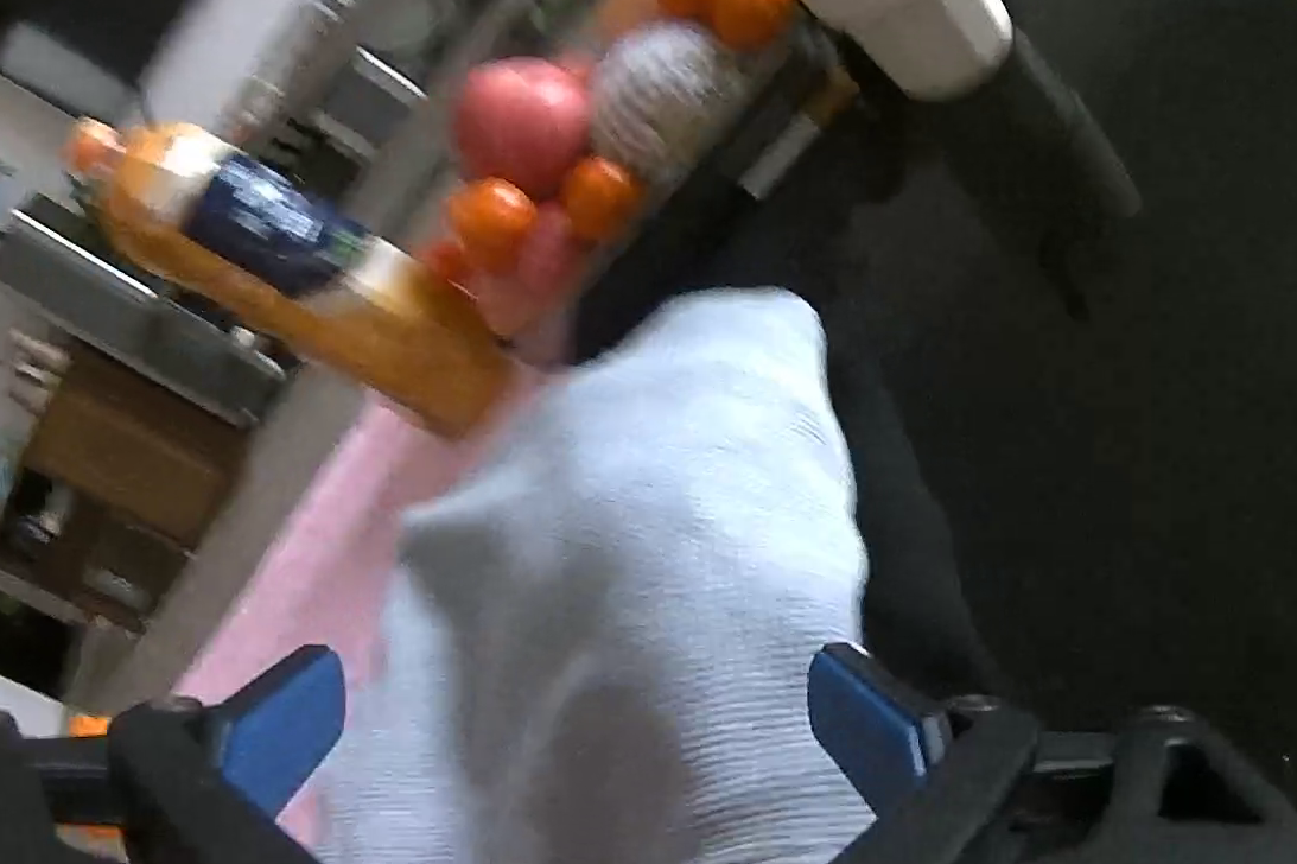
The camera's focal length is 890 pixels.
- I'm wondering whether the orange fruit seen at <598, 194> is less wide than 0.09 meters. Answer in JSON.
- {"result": true}
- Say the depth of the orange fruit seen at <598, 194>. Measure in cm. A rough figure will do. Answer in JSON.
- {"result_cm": 40}
